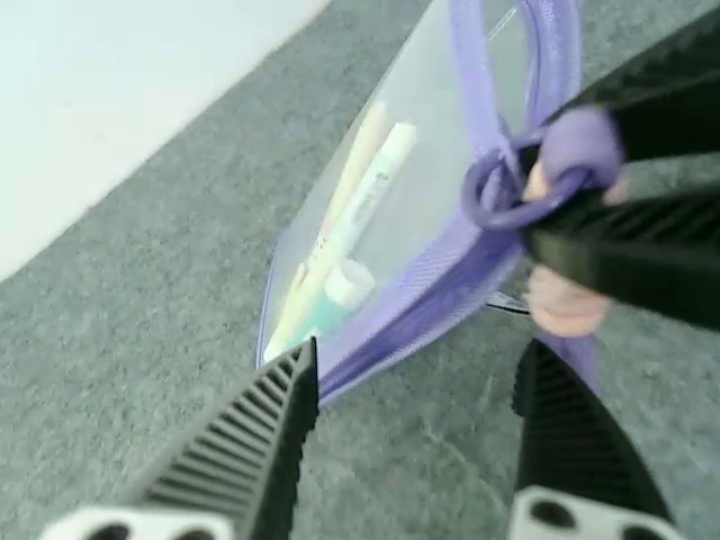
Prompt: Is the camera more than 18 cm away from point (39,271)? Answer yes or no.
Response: Yes

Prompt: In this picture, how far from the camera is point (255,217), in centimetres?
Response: Approximately 37.2 cm.

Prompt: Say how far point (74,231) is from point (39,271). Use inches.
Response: Looks like 1.7 in.

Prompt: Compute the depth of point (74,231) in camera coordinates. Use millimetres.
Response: Depth: 442 mm.

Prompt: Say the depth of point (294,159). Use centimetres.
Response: Close to 39.1 cm.

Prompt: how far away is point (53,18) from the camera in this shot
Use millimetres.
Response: Somewhere near 366 mm.

